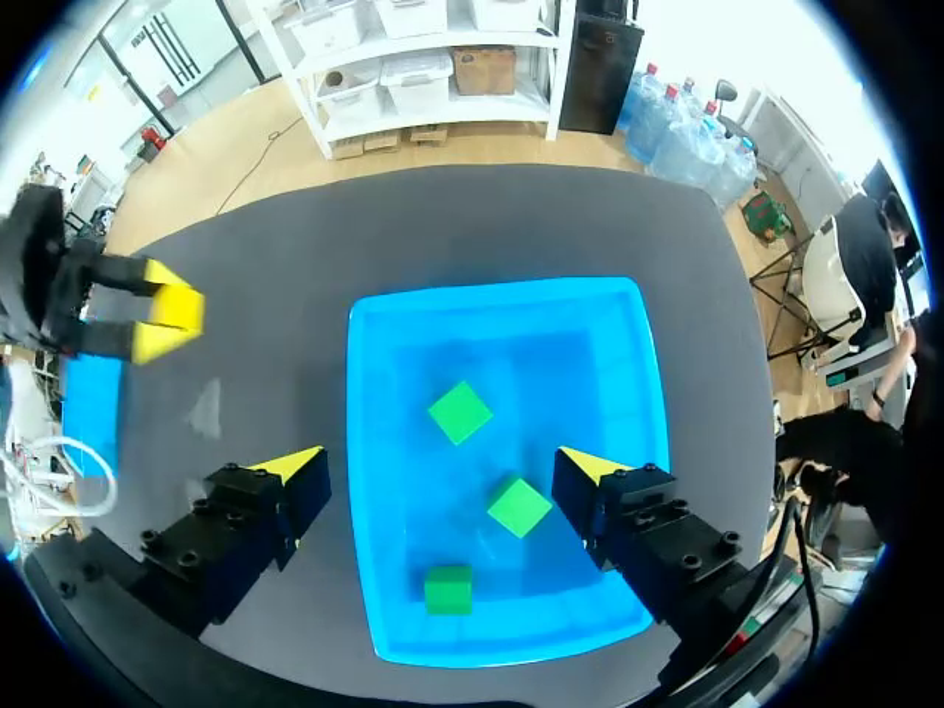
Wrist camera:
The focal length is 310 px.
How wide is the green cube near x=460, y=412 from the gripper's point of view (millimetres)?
29
